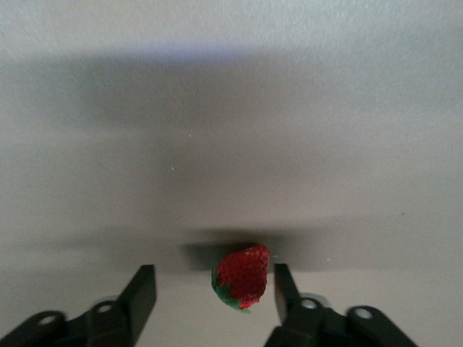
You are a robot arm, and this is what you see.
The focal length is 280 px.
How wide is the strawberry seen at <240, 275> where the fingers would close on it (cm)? 3 cm.
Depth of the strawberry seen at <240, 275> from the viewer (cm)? 15 cm.
